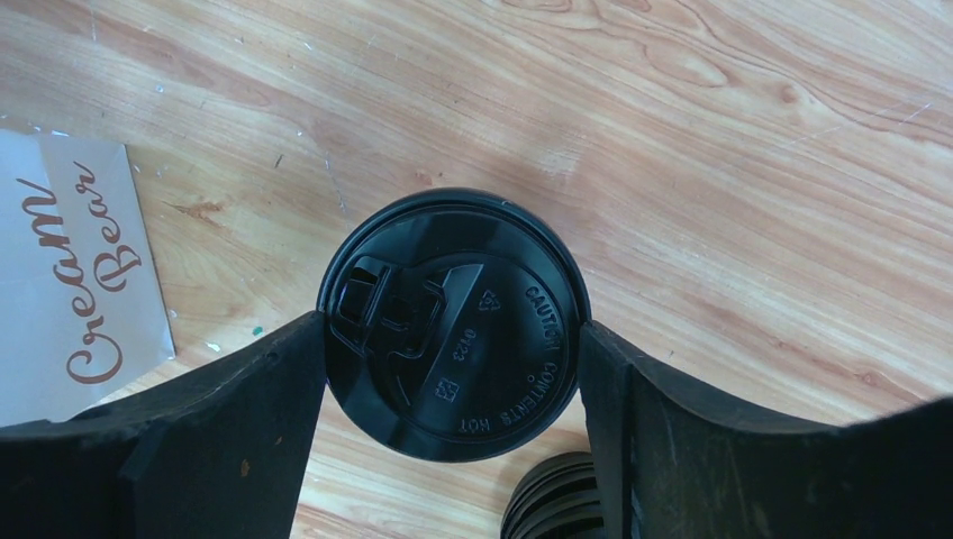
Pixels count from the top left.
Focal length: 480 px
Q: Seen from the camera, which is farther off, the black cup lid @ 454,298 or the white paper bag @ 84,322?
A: the white paper bag
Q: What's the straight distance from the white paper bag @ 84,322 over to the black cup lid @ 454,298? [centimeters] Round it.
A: 16 centimeters
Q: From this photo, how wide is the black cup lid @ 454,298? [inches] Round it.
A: 3 inches
